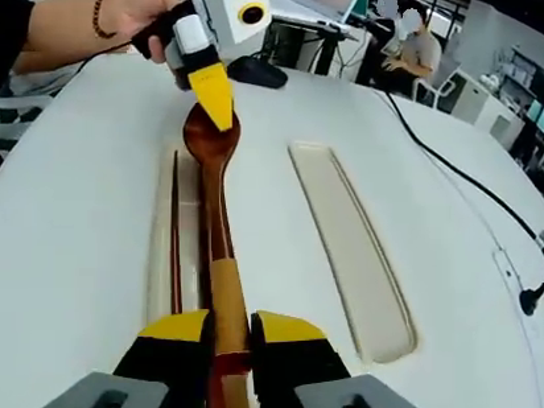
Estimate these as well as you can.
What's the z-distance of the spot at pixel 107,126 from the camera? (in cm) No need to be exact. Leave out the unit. 26
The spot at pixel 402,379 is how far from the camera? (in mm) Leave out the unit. 154
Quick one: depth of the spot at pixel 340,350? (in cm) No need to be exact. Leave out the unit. 16
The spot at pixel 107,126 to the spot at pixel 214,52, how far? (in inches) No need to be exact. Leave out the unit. 6
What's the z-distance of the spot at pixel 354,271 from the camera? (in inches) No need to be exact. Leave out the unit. 8
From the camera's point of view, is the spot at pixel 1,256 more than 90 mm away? Yes
